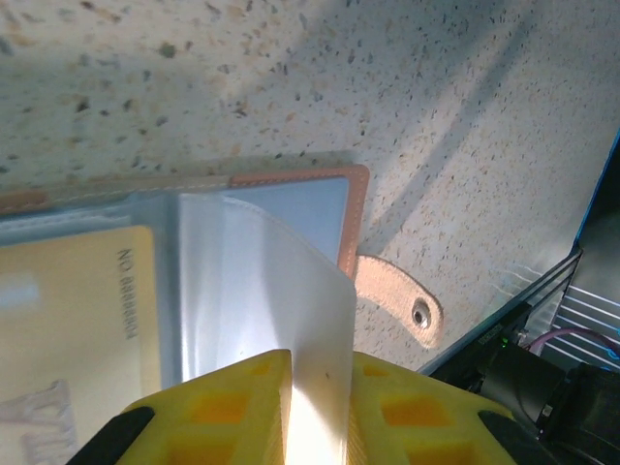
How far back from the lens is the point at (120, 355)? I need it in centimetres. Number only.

9.3

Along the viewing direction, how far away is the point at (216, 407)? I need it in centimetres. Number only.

6.9

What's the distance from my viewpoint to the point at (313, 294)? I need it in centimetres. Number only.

8.4

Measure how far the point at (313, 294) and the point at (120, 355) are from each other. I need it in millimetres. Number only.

51

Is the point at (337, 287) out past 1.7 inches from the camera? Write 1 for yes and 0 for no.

1

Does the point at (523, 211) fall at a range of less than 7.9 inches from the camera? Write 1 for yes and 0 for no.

0

